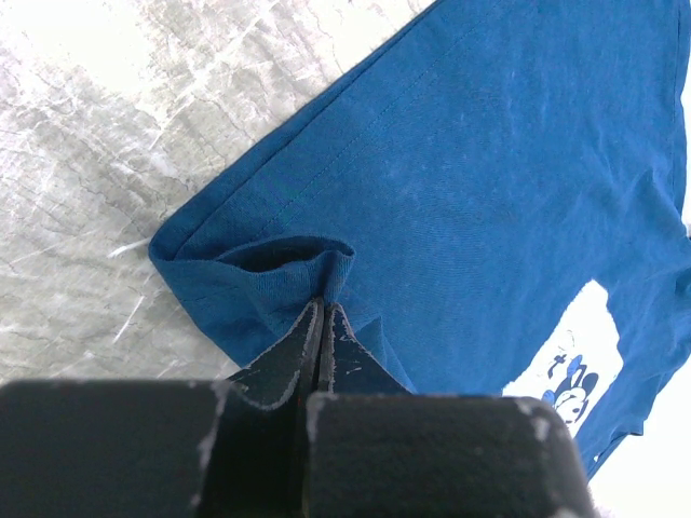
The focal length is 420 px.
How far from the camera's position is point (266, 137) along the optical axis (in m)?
0.162

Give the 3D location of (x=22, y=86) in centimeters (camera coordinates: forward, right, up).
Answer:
(11.8, -9.1, 5.0)

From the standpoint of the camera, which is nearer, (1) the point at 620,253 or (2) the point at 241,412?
(2) the point at 241,412

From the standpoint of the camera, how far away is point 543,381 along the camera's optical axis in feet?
1.196

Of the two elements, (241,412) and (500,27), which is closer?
(241,412)

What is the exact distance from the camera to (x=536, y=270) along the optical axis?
0.980ft

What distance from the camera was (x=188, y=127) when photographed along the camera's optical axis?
14.6cm

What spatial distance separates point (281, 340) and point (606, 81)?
0.932 ft

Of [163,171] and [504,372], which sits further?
[504,372]

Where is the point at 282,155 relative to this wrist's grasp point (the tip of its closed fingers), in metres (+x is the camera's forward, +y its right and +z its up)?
(0.018, -0.018, 0.059)

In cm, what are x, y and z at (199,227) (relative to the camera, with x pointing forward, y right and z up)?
(15.7, -5.4, 1.3)

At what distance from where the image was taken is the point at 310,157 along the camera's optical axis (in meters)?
0.174

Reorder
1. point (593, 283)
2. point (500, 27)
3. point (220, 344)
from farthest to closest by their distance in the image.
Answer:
point (593, 283), point (500, 27), point (220, 344)

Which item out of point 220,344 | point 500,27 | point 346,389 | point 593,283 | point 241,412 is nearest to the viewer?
point 241,412

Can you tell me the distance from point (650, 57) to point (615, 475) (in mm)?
594

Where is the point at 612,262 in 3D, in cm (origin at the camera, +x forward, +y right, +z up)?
(36.3, 23.3, -0.1)

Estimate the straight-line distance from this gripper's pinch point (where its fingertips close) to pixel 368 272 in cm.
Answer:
6.5

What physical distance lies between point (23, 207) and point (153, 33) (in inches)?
2.64

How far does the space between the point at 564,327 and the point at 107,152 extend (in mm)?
352

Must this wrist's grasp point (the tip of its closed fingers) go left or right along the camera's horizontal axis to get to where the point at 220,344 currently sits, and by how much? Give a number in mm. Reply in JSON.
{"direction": "left", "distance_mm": 46}

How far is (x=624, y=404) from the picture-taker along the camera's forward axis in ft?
1.655

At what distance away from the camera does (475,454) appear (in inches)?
1.21

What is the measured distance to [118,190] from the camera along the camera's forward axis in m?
0.140

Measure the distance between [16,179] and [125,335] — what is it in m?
0.063

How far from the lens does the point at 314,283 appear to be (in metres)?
0.157

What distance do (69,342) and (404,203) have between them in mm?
152

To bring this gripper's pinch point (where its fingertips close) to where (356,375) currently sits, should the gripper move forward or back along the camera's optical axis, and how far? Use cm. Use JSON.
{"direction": "back", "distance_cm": 6.5}
